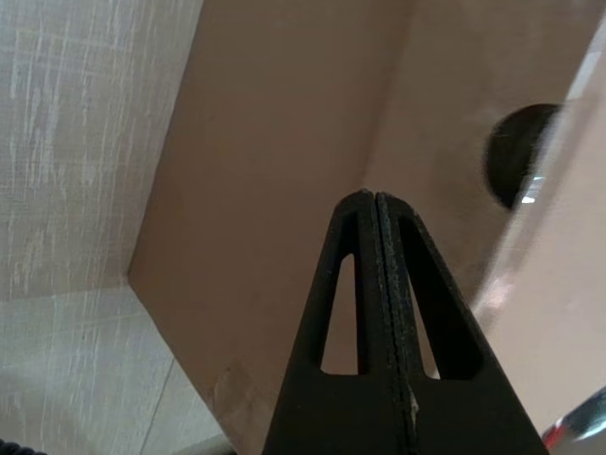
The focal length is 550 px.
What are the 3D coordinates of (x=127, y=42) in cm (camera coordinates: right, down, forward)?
(-6.3, -6.6, 20.0)

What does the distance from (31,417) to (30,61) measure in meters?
0.193

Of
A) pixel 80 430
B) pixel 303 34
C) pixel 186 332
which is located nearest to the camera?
pixel 303 34

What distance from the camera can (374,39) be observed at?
0.144m

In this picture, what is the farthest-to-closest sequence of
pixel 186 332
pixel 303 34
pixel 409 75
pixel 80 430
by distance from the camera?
pixel 80 430, pixel 186 332, pixel 303 34, pixel 409 75

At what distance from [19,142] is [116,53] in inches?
1.84

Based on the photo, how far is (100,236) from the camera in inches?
9.68

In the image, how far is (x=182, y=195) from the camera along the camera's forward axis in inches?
8.87

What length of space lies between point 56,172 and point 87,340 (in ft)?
0.337

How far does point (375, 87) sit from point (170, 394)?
277mm

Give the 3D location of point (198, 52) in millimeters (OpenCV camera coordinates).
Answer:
(-40, -67, 214)

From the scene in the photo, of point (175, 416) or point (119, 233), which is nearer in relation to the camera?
point (119, 233)

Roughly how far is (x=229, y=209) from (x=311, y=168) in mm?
47

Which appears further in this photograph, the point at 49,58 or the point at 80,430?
the point at 80,430

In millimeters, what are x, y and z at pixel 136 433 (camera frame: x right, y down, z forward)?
(-108, 133, 357)

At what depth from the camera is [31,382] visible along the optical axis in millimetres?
275

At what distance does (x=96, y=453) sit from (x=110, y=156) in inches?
8.41

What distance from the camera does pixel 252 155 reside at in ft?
0.616

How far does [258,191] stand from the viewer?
185 mm

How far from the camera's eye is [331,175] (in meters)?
0.156

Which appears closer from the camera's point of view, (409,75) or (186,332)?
(409,75)

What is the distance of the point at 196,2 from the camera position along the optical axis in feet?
0.680

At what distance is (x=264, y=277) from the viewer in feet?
0.598
